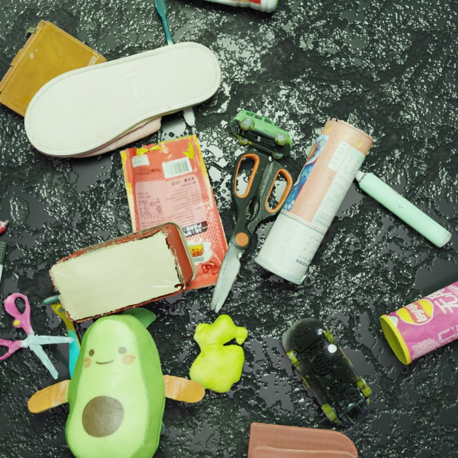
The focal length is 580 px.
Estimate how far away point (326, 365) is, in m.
0.770
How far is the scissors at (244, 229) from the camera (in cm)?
78.2
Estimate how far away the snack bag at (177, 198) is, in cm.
78.8
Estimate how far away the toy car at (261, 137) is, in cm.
80.4
